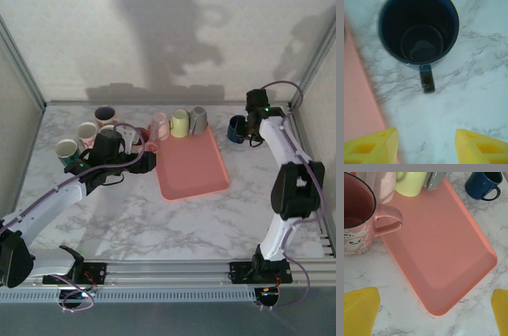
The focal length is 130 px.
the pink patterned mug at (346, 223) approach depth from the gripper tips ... 0.187 m
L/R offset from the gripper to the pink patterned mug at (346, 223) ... 0.179 m left
